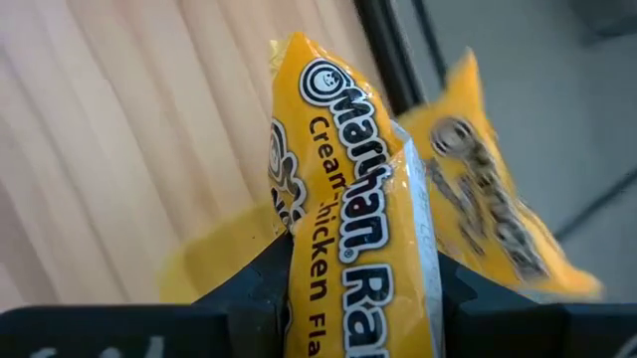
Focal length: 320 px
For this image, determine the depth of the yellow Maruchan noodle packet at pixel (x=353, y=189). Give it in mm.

approx. 76 mm

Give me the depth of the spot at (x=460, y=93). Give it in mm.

approx. 157 mm

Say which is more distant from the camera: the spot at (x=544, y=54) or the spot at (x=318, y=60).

the spot at (x=544, y=54)

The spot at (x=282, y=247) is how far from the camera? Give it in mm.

approx. 85 mm

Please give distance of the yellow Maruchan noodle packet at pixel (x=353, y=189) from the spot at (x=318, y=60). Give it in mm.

approx. 41 mm

